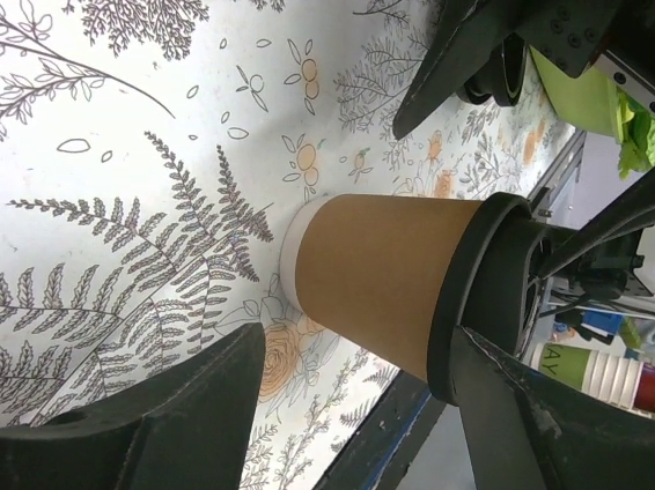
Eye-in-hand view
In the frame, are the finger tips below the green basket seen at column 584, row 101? yes
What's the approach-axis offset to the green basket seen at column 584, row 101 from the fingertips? ~0.355 m
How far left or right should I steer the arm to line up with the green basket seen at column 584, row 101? 0.227 m right
